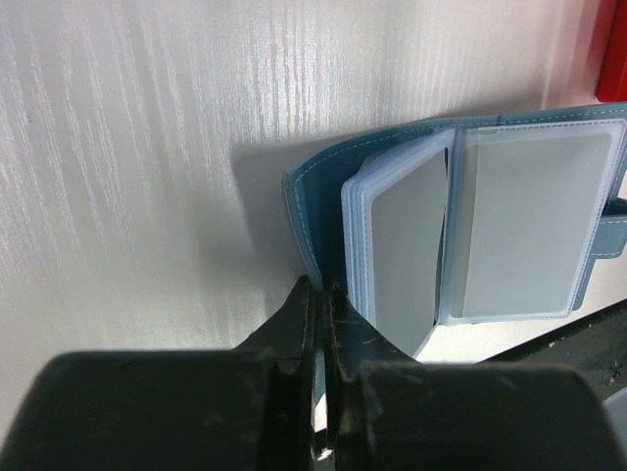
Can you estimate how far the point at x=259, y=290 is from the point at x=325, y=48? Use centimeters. I'd say 9 cm.
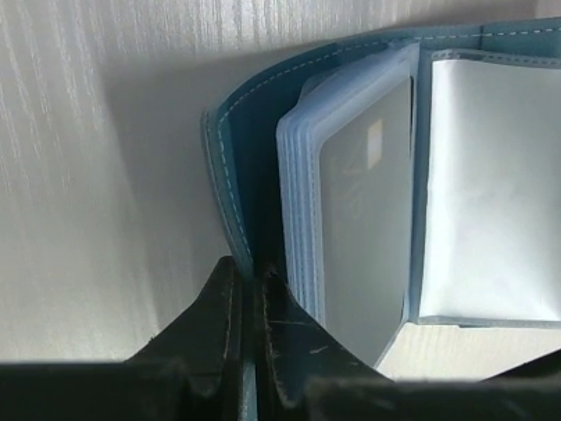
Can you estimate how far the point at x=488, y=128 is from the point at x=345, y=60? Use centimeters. I'd say 4 cm.
